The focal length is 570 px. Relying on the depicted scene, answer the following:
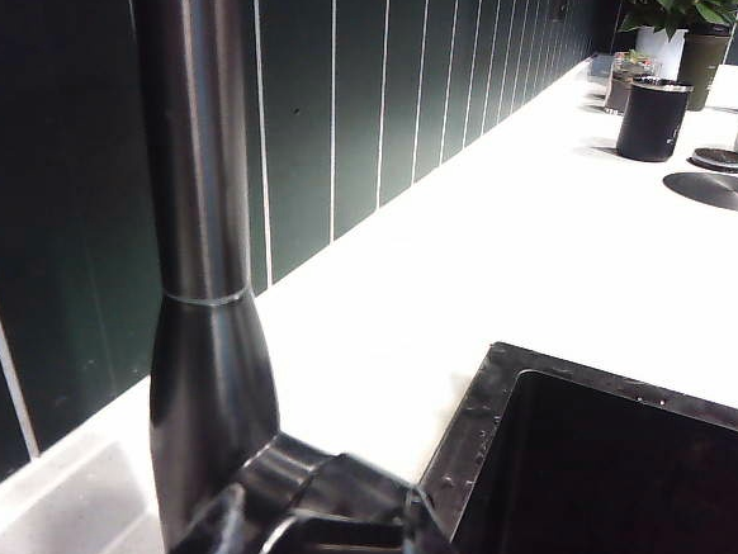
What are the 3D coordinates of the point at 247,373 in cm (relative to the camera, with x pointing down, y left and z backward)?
(2.9, 3.6, -17.2)

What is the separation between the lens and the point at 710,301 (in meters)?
0.478

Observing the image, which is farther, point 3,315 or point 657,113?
point 657,113

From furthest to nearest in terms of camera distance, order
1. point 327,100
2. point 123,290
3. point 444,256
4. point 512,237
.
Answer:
point 512,237 > point 444,256 > point 327,100 > point 123,290

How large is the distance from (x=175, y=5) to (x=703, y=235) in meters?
0.618

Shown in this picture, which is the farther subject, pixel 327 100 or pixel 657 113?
pixel 657 113

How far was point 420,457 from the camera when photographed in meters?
0.309

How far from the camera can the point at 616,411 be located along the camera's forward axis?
0.357 metres

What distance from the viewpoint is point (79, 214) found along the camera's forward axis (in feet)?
0.702

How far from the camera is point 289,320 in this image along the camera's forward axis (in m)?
0.355

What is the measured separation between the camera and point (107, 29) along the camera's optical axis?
20.6cm

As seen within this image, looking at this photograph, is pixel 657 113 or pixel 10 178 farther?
pixel 657 113

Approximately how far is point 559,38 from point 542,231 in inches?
26.51

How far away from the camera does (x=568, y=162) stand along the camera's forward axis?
0.833 metres

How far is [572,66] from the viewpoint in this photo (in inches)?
52.53

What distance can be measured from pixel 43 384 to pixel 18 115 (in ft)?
0.318

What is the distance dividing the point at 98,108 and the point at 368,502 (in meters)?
0.165

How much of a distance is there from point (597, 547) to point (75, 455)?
1.117 feet

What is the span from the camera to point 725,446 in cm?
33.6

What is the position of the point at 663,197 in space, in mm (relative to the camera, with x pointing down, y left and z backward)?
(-99, -366, -711)

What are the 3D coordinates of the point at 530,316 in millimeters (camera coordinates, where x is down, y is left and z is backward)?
(31, -126, -445)

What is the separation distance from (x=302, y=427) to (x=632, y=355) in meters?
0.235

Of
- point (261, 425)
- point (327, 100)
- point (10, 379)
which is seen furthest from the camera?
point (327, 100)
